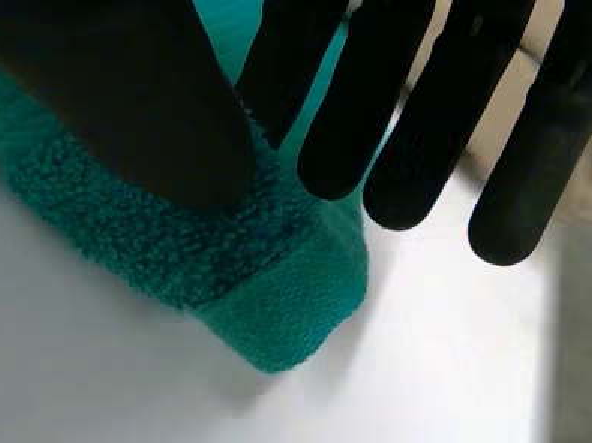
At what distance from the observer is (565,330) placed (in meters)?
0.84

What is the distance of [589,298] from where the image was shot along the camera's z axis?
0.79 metres

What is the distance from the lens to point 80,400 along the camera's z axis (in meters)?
0.15

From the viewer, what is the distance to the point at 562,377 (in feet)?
2.90

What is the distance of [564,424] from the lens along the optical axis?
3.052 feet

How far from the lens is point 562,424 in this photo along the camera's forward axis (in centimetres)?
93.2
